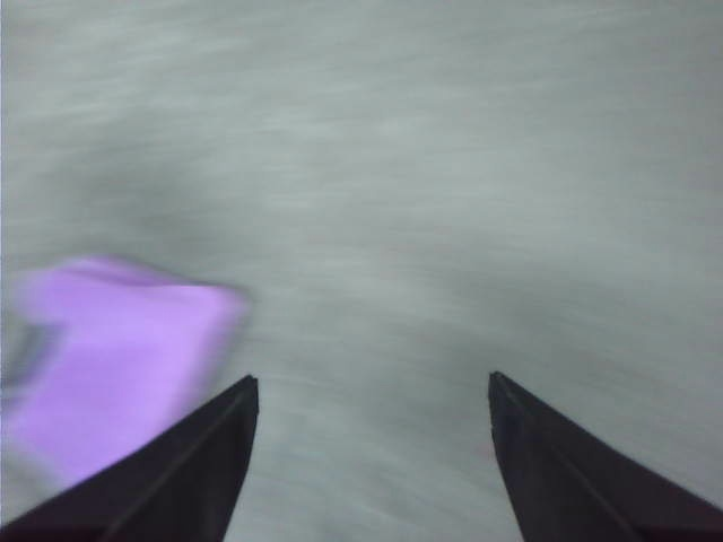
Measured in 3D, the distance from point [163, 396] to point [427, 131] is 25.7 centimetres.
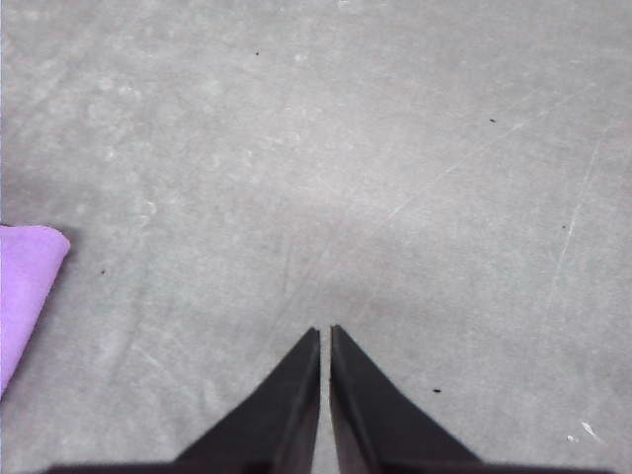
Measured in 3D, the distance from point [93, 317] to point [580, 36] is 52.7 centimetres.
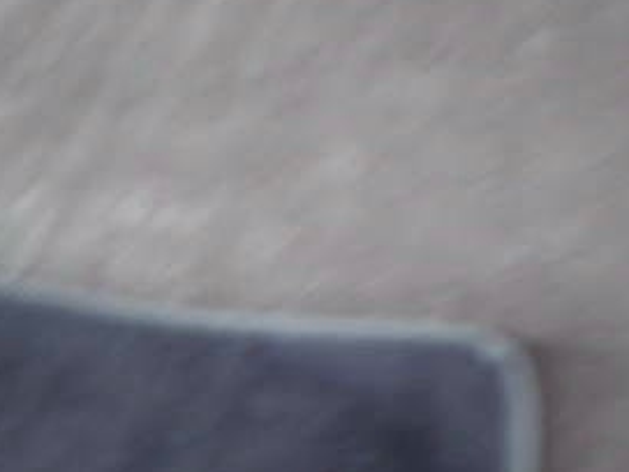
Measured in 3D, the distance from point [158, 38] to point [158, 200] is 10.1 centimetres.
